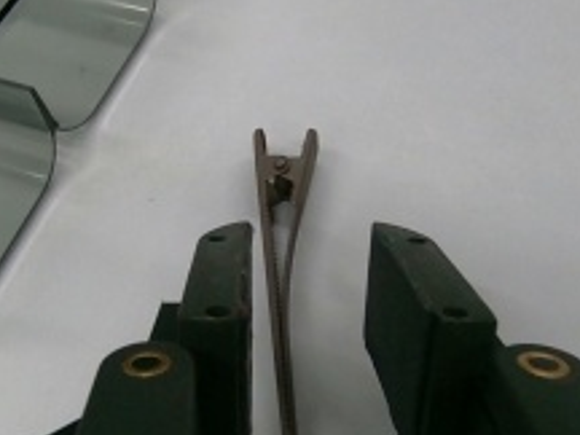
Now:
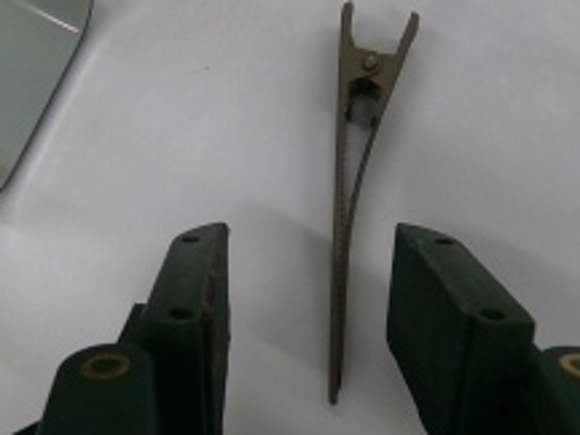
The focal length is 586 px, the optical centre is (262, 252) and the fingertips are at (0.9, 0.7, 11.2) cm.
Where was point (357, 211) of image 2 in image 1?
[290, 292]
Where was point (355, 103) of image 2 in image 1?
[278, 208]
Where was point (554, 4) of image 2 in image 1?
[426, 121]
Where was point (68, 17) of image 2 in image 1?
[33, 169]
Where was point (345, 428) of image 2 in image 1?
out of view
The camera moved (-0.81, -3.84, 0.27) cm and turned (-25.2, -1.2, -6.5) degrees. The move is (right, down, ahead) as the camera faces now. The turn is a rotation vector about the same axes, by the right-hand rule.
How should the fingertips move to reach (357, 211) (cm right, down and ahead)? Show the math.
Match in image 1: (290, 292)
Lens distortion: small
Without the rotation = (290, 292) rotated by (25.2, 1.2, 6.5) degrees = (315, 28)
Shift in y = 28 − 211 = -183 px
Pixels from centre = 28 − 252 = -224 px
Depth = (focal length × move down − pixels from centre × move ahead) ÷ shift = (586 × (-3.84) − (-224) × 0.27) ÷ (-183) = (-2250.24 − (-60.48)) ÷ (-183) = -2189.76 ÷ (-183) = 12.0 cm
Right of the camera = (x − centre x) × depth ÷ focal length = (357 − 262) × 12.0 ÷ 586 = 1.9 cm
Down from the camera = (y − centre y) × depth ÷ focal length = (211 − 252) × 12.0 ÷ 586 = -0.8 cm
From the fingertips = (right, down, depth) − fingertips = (1.9, -0.8, 12.0) − (0.9, 0.7, 11.2) = (1.0, -1.5, 0.8) cm
Would the fingertips close on that exact spot? maybe
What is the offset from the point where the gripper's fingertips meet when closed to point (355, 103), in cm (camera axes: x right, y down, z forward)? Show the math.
Match in image 1: (278, 208)
Lens distortion: small
Without the rotation = (278, 208) rotated by (25.2, 1.2, 6.5) degrees = (316, -76)
Shift in y = -76 − 103 = -179 px
Pixels from centre = -76 − 252 = -328 px
Depth = (focal length × move down − pixels from centre × move ahead) ÷ shift = (586 × (-3.84) − (-328) × 0.27) ÷ (-179) = (-2250.24 − (-88.56)) ÷ (-179) = -2161.68 ÷ (-179) = 12.1 cm
Right of the camera = (x − centre x) × depth ÷ focal length = (355 − 262) × 12.1 ÷ 586 = 1.9 cm
Down from the camera = (y − centre y) × depth ÷ focal length = (103 − 252) × 12.1 ÷ 586 = -3.1 cm
From the fingertips = (right, down, depth) − fingertips = (1.9, -3.1, 12.1) − (0.9, 0.7, 11.2) = (1.0, -3.8, 0.9) cm
Would the fingertips close on that exact spot? no
